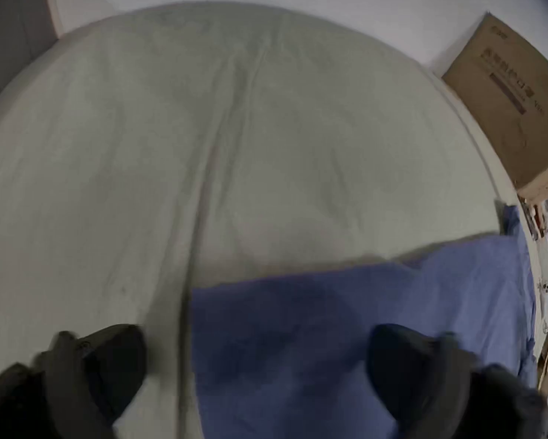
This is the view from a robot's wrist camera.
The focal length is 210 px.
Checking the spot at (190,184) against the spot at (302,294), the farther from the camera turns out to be the spot at (190,184).
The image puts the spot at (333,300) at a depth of 9.0 centimeters.
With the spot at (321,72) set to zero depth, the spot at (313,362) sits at -13.6 centimeters.
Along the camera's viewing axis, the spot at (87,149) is 10.4 centimeters out.
